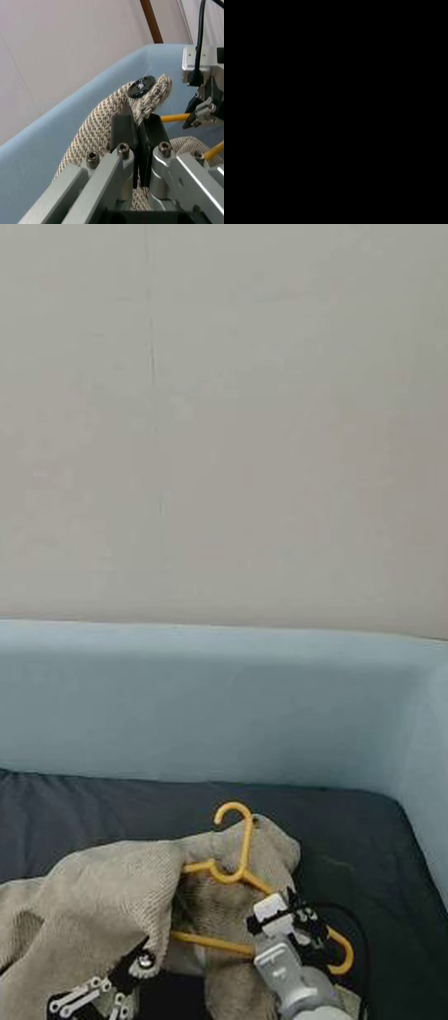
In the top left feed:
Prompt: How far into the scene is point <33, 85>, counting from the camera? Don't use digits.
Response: seventy-four centimetres

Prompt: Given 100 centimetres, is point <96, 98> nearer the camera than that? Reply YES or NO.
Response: YES

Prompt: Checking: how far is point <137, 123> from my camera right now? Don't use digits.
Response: twelve centimetres

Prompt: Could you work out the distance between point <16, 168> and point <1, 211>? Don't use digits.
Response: twelve centimetres

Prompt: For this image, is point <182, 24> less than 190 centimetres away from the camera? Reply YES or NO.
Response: YES

